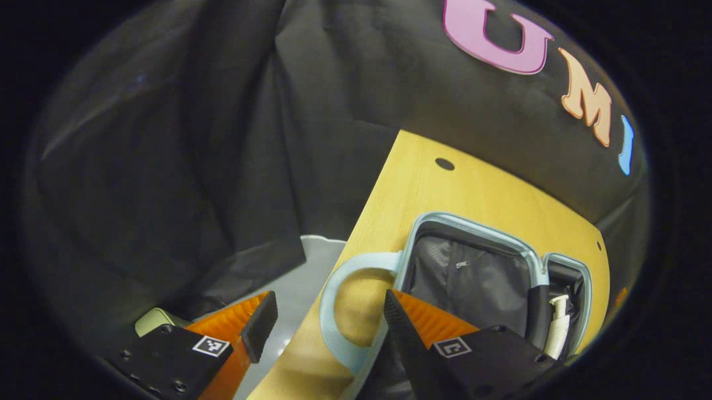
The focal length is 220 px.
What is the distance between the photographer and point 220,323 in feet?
0.238

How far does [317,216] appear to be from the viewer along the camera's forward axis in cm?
92.6

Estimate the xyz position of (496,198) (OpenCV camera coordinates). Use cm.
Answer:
(34.7, -0.8, 43.7)

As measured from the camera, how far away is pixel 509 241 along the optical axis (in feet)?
0.813

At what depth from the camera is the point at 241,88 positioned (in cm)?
39.6

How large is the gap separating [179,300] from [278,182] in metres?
0.641

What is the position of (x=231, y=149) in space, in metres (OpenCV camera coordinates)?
(-0.322, -0.157, 0.472)

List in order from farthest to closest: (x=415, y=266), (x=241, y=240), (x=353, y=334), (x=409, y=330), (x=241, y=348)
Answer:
1. (x=241, y=240)
2. (x=415, y=266)
3. (x=353, y=334)
4. (x=409, y=330)
5. (x=241, y=348)

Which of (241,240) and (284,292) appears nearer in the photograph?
(241,240)

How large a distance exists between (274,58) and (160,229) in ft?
1.929

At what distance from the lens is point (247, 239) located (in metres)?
0.689

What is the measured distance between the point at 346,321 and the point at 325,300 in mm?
52

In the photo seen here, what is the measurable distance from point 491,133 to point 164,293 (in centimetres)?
116.6

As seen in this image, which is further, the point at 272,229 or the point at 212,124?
the point at 272,229

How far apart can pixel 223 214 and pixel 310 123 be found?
0.419m

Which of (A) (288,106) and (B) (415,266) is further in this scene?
(A) (288,106)

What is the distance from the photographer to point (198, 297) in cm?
56.8

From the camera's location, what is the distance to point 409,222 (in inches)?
13.20

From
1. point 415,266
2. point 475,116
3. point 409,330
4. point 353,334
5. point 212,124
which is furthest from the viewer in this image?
point 475,116

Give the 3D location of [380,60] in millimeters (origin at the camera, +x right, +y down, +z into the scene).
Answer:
(77, -415, 439)

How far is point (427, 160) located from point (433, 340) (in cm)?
48.2

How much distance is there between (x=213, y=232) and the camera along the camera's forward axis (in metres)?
0.534

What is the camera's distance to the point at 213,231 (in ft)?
1.749
